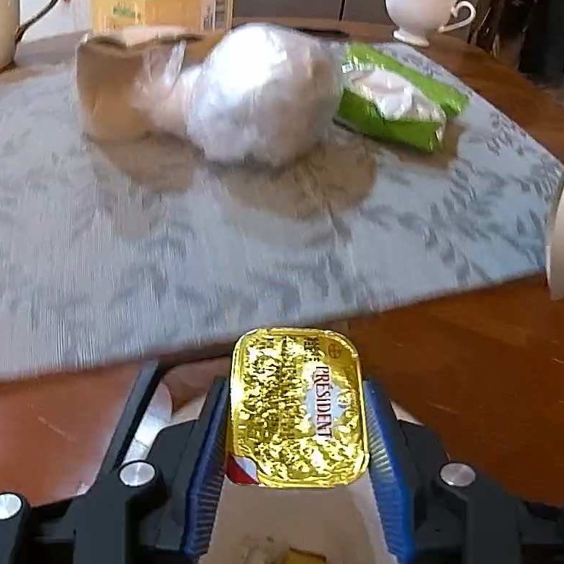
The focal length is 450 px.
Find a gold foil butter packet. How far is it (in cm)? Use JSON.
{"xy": [295, 407], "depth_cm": 10.3}
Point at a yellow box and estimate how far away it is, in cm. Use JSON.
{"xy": [162, 2], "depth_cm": 22.6}
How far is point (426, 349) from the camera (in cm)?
16.1
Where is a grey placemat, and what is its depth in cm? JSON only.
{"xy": [126, 255], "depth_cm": 17.2}
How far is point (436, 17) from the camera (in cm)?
40.5
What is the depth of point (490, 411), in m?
0.146
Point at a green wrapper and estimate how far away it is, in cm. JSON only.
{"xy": [397, 100], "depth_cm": 23.8}
